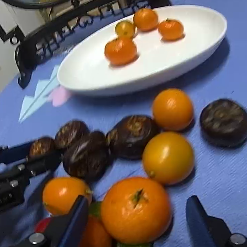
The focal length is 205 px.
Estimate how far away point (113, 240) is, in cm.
13.3
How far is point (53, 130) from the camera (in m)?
0.250
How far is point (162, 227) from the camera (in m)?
0.113
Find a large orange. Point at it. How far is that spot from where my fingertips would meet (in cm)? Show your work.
Where the fingertips would meet: pixel (138, 202), depth ~ 12.9 cm
Large orange: pixel (136, 209), depth ~ 11.0 cm
Forward = object depth - fingertip depth = 11.0 - 12.9 = -1.9 cm
Right of the fingertips ~ -0.1 cm
Down from the fingertips ~ -0.1 cm
Straight-line distance = sqrt(forward**2 + right**2 + down**2) = sqrt((-1.9)**2 + (-0.1)**2 + (-0.1)**2) = 1.9 cm
